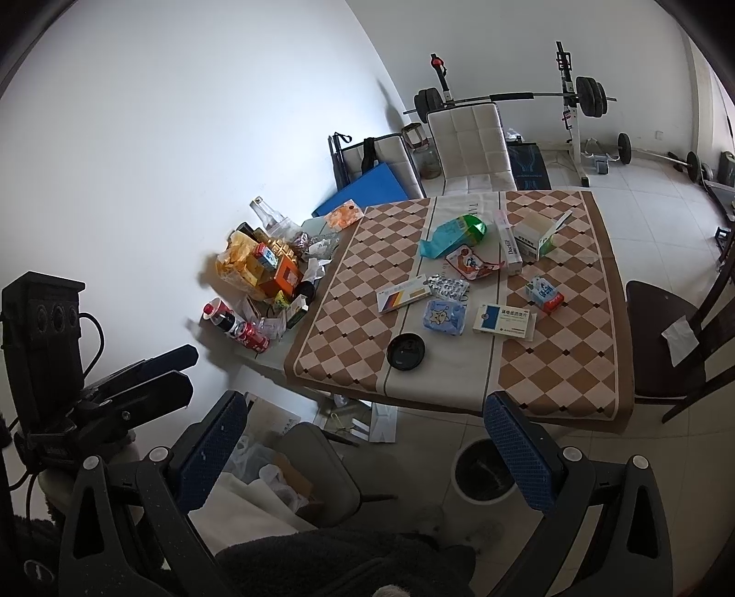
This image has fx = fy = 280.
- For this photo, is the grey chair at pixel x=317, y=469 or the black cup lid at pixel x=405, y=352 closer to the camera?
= black cup lid
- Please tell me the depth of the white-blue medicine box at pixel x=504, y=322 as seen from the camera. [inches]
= 21.7
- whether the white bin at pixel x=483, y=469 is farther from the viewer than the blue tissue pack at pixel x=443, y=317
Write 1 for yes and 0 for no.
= 1
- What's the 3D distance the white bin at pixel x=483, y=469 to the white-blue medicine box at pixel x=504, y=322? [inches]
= 26.4
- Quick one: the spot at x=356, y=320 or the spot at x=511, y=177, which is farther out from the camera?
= spot at x=511, y=177
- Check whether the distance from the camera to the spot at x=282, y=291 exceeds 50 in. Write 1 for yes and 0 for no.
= 0
